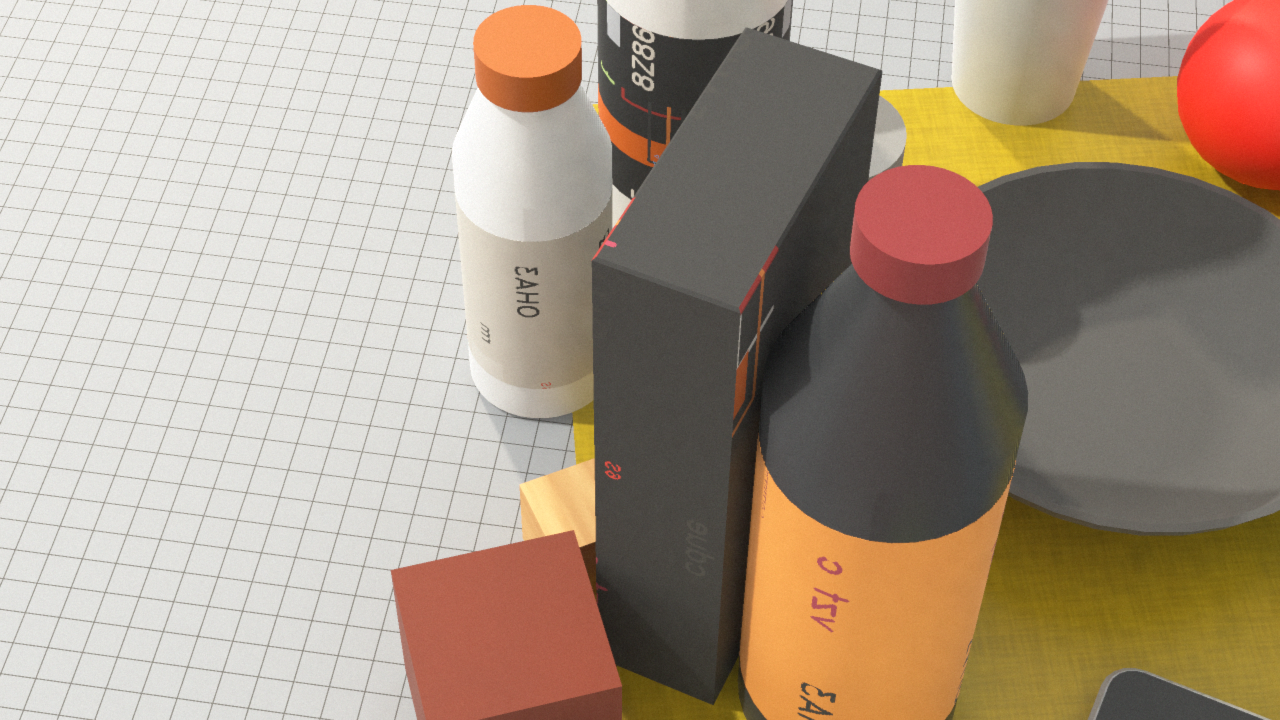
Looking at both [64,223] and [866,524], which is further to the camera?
[64,223]

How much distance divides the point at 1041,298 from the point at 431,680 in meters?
0.26

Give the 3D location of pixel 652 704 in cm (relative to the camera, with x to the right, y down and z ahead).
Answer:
(0.4, 10.0, 60.4)

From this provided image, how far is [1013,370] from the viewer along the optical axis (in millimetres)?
492

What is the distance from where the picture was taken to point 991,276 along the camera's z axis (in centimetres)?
69.2

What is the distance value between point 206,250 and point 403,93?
0.329 feet

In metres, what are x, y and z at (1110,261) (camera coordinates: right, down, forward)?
(0.158, -0.033, 0.700)

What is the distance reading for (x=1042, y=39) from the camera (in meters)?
0.72

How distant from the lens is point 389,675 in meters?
0.61

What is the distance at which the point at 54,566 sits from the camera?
634 millimetres

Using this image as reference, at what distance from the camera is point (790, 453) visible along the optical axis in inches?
19.36

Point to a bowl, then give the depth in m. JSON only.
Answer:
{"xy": [1139, 345], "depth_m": 0.687}

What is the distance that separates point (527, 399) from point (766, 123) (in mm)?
183

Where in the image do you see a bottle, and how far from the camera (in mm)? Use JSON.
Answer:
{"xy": [882, 468], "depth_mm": 479}

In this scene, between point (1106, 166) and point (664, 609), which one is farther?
point (1106, 166)

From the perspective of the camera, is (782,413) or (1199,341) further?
(1199,341)

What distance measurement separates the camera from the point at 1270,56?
69.3 centimetres

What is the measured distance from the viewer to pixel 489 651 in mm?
554

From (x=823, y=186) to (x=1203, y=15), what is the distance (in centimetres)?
35.4
